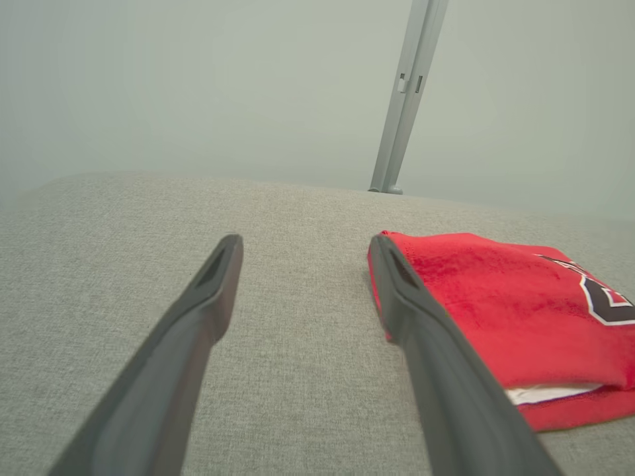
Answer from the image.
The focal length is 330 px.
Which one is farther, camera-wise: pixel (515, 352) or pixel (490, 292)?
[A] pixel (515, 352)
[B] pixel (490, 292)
B
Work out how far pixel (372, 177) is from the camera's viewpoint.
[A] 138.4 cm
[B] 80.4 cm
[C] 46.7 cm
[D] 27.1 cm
B
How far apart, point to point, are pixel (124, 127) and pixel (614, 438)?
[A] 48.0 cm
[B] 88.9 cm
B
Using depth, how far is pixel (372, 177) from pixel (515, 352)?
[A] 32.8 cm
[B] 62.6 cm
B
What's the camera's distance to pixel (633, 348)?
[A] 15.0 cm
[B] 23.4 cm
B
